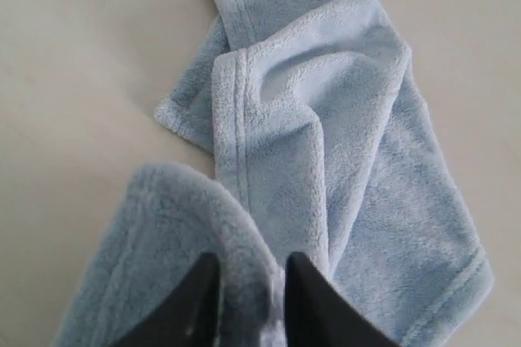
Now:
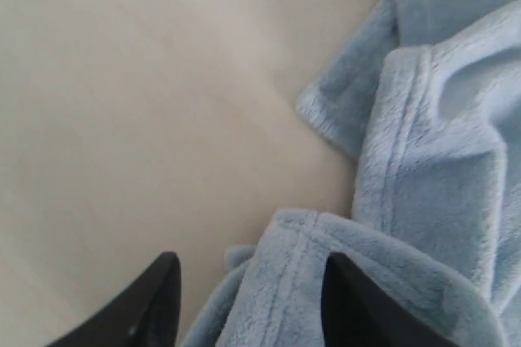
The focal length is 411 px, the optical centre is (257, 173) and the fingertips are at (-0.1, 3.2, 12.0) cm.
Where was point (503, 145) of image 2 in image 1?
[316, 117]
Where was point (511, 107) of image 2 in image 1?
[321, 91]
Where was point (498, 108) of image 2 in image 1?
[311, 92]
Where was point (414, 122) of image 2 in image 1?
[244, 107]
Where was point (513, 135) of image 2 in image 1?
[327, 111]
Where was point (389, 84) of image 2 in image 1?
[218, 80]
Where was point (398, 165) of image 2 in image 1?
[244, 147]
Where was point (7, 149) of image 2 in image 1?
out of view
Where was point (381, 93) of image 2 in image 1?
[214, 88]
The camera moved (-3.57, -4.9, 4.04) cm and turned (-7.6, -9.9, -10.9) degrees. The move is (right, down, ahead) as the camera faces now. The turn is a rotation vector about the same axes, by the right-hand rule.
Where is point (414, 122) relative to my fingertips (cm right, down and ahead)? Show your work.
Match in image 1: (244, 107)
Lens distortion: small
Without the rotation = (244, 107) rotated by (7.6, 9.9, 10.9) degrees = (335, 54)
Parallax in x = 335 − 414 = -79 px
Pixels from centre = 335 − 257 = 78 px
Depth = (focal length × move right − pixels from centre × move ahead) / parallax = (411 × (-3.57) − 78 × 4.04) / (-79) = (-1467.27 − 315.12) / (-79) = -1782.39 / (-79) = 22.6 cm
Right of the camera = (x − centre x) × depth / focal length = (414 − 257) × 22.6 / 411 = 8.6 cm
Down from the camera = (y − centre y) × depth / focal length = (122 − 173) × 22.6 / 411 = -2.8 cm
Offset = (right, down, depth) − fingertips = (8.6, -2.8, 22.6) − (-0.1, 3.2, 12.0) = (8.7, -6.0, 10.6) cm
Between the fingers? no
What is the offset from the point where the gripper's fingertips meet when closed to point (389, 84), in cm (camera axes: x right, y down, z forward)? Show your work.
Match in image 1: (218, 80)
Lens distortion: small
Without the rotation = (218, 80) rotated by (7.6, 9.9, 10.9) degrees = (313, 21)
Parallax in x = 313 − 389 = -76 px
Pixels from centre = 313 − 257 = 56 px
Depth = (focal length × move right − pixels from centre × move ahead) / parallax = (411 × (-3.57) − 56 × 4.04) / (-76) = (-1467.27 − 226.24) / (-76) = -1693.51 / (-76) = 22.3 cm
Right of the camera = (x − centre x) × depth / focal length = (389 − 257) × 22.3 / 411 = 7.2 cm
Down from the camera = (y − centre y) × depth / focal length = (84 − 173) × 22.3 / 411 = -4.8 cm
Offset = (right, down, depth) − fingertips = (7.2, -4.8, 22.3) − (-0.1, 3.2, 12.0) = (7.3, -8.0, 10.3) cm
Between the fingers? no
